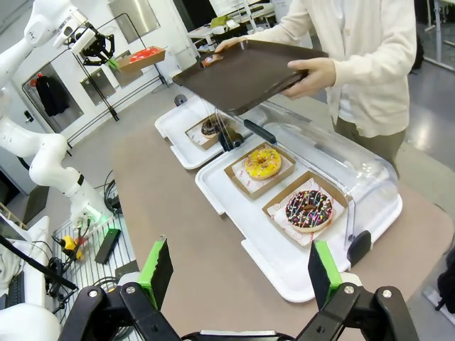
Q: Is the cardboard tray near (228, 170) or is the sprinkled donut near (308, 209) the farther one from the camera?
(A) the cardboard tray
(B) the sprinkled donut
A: (A)
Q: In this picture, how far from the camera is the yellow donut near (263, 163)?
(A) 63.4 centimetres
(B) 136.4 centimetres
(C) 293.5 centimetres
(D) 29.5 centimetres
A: (A)
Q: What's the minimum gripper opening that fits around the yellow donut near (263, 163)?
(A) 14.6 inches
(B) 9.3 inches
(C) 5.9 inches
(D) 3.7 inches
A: (D)
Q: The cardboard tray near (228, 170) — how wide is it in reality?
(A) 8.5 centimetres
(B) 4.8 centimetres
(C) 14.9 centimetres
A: (C)
